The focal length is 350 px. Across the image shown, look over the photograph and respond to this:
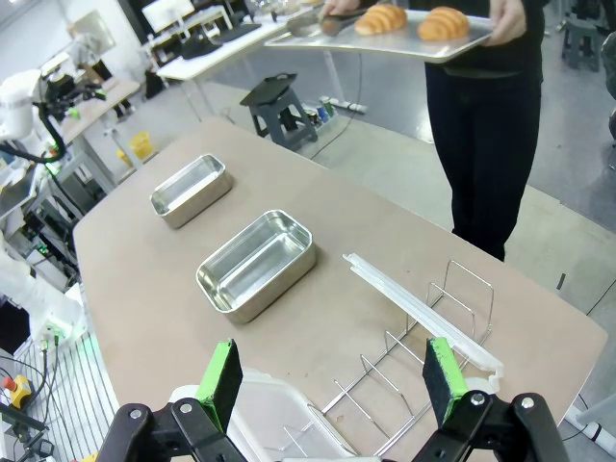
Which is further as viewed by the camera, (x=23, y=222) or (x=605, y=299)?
(x=23, y=222)

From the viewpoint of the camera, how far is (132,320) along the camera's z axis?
0.619m

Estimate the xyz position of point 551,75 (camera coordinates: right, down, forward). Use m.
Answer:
(2.003, -1.344, 2.145)

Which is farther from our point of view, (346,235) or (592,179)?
(592,179)

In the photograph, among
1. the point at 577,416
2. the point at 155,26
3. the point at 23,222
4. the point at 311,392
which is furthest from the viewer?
the point at 155,26

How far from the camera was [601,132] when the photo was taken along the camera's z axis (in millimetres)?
1637

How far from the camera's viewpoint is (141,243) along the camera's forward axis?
2.514ft

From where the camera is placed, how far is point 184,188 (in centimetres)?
83.2

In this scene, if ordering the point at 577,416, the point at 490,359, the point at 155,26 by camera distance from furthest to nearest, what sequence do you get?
the point at 155,26
the point at 577,416
the point at 490,359

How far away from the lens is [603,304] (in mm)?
1063

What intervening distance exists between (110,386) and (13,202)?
6.432 feet

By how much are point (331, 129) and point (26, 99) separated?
2.127 meters

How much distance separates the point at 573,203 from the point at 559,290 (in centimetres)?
55.5

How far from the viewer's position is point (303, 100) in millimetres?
2915

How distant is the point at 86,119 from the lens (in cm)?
207.0

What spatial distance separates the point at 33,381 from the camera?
2.564ft

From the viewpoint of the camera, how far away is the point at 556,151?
1.675 metres

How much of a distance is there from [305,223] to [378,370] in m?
0.305

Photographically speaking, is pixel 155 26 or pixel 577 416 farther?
pixel 155 26

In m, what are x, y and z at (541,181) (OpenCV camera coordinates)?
(1.273, -0.312, 1.588)

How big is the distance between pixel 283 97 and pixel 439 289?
202.8 centimetres

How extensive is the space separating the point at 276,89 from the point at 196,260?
1.826m

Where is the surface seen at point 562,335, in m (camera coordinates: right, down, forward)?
(0.333, 0.126, 0.357)
